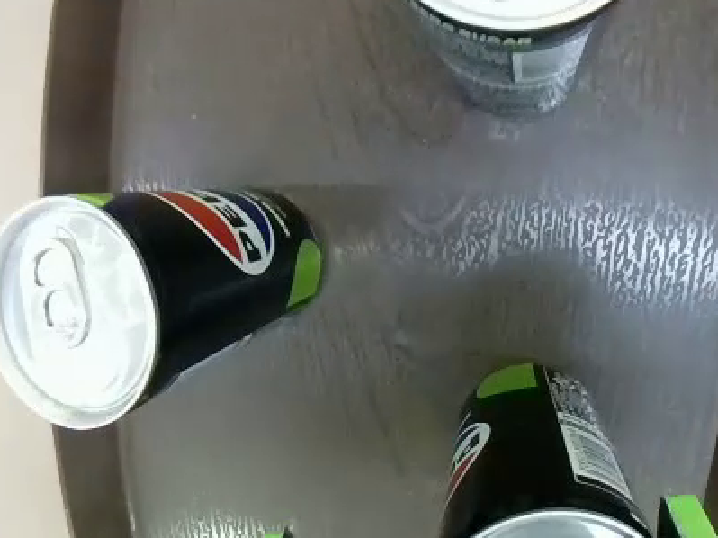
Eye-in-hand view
the spot at pixel <148, 272> depth from viewpoint = 13.1 centimetres
measured depth of the spot at pixel <664, 233> = 21.2 centimetres
the spot at pixel <252, 236> vs the spot at pixel <436, 335> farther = the spot at pixel <436, 335>
the spot at pixel <589, 326>–the spot at pixel <148, 272> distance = 15.7 centimetres
the spot at pixel <278, 304> vs the spot at pixel <402, 438> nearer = the spot at pixel <278, 304>
the spot at pixel <589, 326> distance to camera = 22.2 centimetres
